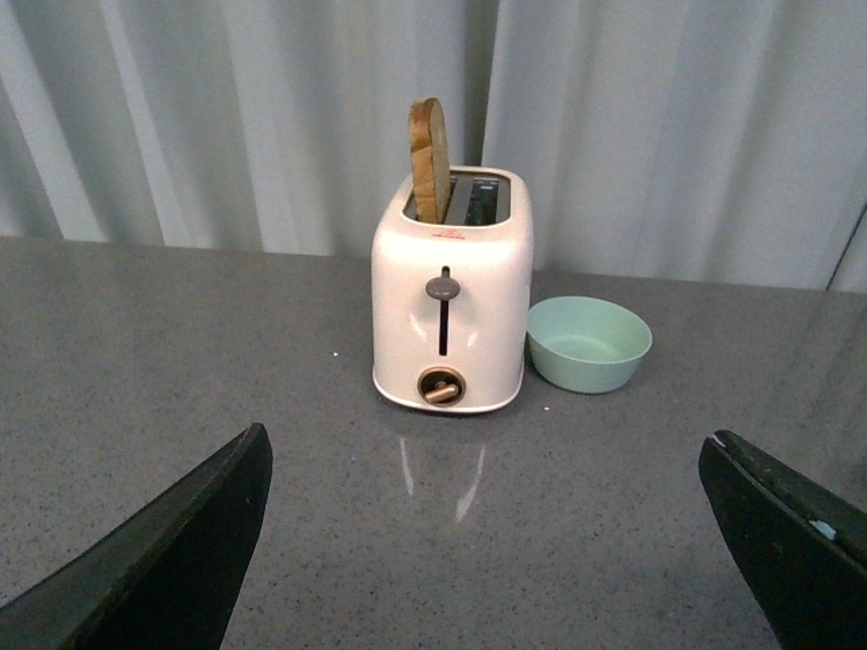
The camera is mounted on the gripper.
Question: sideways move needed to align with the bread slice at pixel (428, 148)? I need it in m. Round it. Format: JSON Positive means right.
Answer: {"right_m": -0.01}

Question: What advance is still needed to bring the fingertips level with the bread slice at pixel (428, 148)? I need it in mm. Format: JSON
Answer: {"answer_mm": 349}

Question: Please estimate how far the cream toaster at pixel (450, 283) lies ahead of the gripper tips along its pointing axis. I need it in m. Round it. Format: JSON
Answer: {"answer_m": 0.26}

